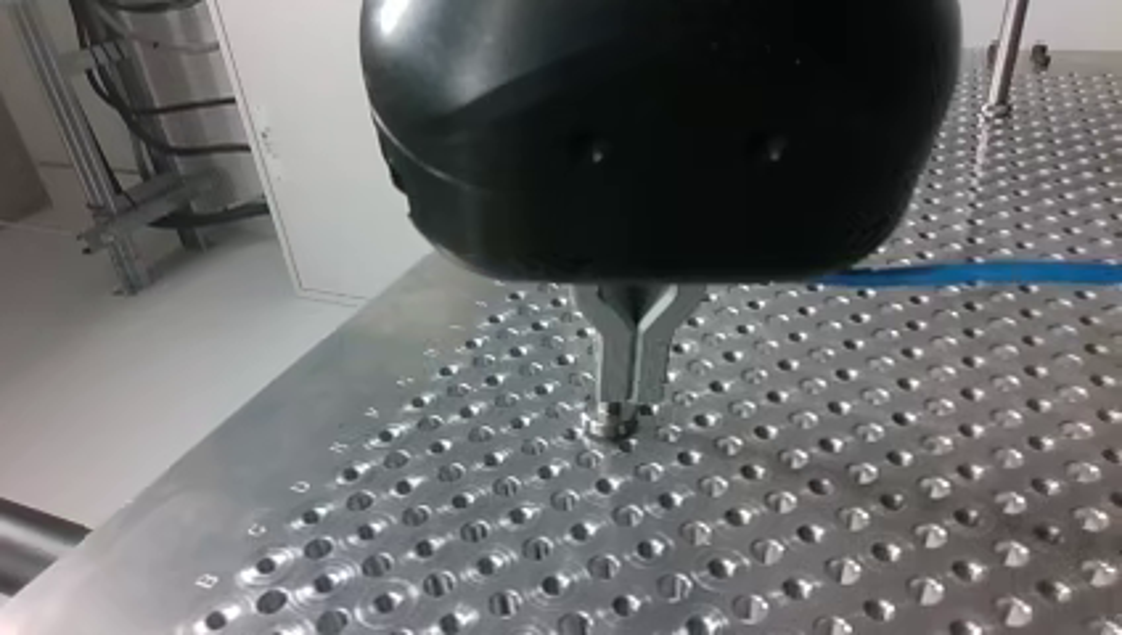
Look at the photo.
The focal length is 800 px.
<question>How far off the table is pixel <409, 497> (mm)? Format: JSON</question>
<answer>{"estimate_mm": 0}</answer>
